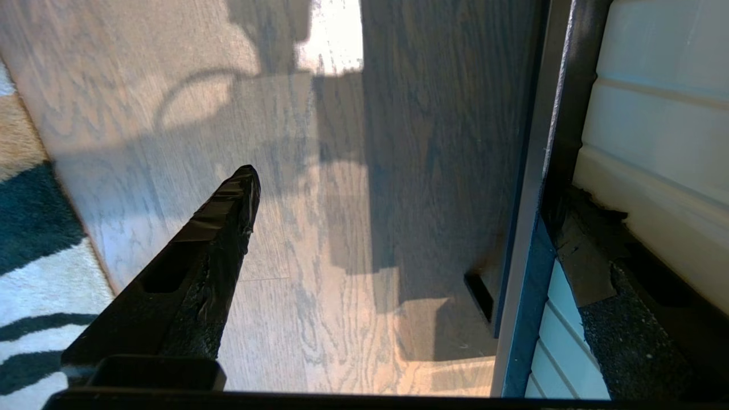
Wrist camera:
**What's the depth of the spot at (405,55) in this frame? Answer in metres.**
Close to 0.373 m.

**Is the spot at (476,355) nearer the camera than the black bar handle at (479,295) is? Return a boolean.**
false

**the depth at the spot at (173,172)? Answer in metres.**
0.392 m or so.

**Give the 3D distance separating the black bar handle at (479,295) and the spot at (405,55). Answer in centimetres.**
It comes to 29.7 cm.

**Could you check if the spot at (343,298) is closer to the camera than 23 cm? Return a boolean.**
false

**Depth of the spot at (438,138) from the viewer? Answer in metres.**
0.412 m, roughly.

